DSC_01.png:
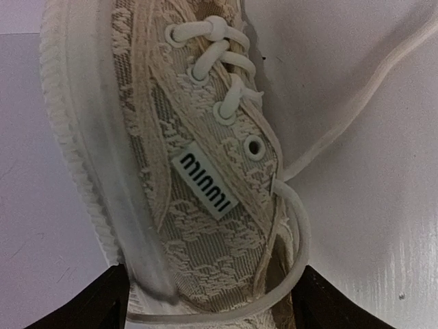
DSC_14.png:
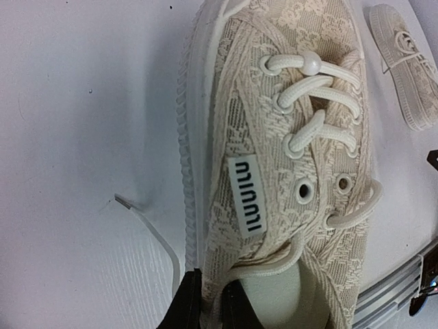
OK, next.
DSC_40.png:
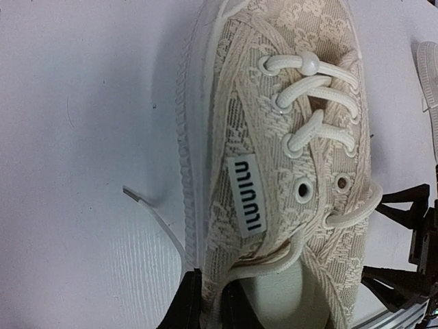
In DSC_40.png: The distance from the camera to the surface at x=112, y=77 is 219 millimeters.
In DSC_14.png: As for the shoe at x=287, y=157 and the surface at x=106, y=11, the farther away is the surface at x=106, y=11.
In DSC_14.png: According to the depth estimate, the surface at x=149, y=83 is 235 millimeters from the camera.
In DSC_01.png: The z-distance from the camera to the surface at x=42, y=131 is 301 millimeters.
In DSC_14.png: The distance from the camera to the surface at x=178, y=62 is 243 millimeters.
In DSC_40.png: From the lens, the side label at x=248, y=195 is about 74 millimeters away.
